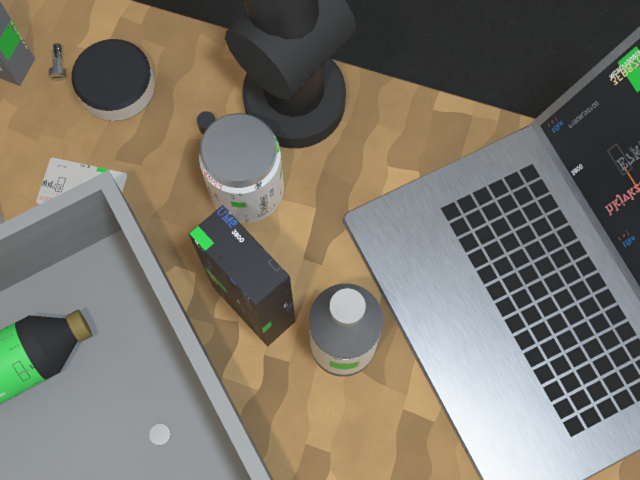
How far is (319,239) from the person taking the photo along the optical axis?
0.983 m

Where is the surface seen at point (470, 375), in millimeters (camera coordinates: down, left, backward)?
(134, -149, -929)

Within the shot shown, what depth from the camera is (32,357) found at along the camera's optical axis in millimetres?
884

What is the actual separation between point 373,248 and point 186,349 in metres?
0.239

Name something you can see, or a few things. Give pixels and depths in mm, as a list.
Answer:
- cap (205,120): 1001 mm
- coin (159,434): 920 mm

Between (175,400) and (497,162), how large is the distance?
416 millimetres

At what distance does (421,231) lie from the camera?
3.192 ft

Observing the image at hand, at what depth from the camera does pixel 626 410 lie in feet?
3.015

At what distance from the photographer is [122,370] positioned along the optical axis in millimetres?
940

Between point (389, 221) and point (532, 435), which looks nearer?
point (532, 435)

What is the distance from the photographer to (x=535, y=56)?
172.9 centimetres

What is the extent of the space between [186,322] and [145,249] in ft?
0.259

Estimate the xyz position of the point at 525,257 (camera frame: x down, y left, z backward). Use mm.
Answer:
(18, -211, -963)

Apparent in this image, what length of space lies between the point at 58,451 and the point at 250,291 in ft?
0.960

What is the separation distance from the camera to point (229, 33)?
0.860m

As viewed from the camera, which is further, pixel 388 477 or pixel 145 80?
pixel 145 80

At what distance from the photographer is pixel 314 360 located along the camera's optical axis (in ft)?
3.103
